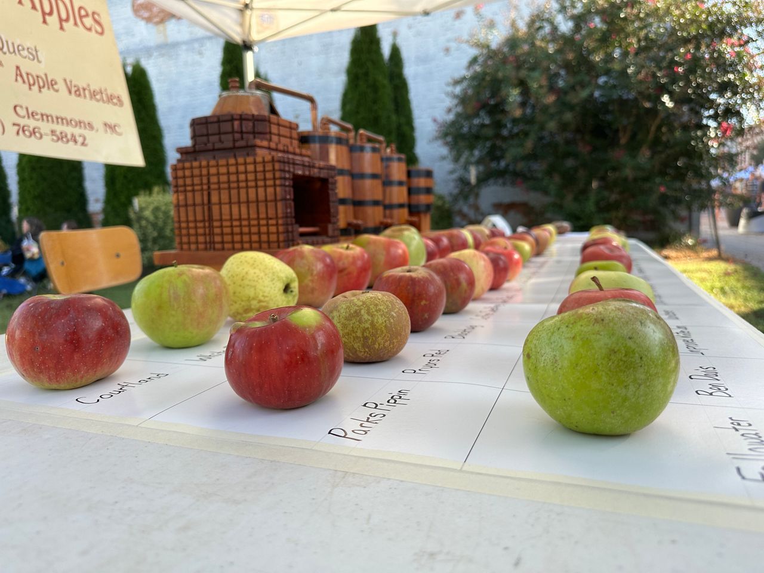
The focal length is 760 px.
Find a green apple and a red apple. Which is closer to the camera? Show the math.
Green apple: pixel (602, 366), depth ~ 45.7 cm
Red apple: pixel (67, 340), depth ~ 54.2 cm
Comparison: 45.7 < 54.2
Answer: green apple
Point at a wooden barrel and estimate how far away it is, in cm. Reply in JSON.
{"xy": [340, 160], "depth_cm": 116.5}
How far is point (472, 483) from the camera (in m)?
0.422
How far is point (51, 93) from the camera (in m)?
0.833
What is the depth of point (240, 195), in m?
0.920
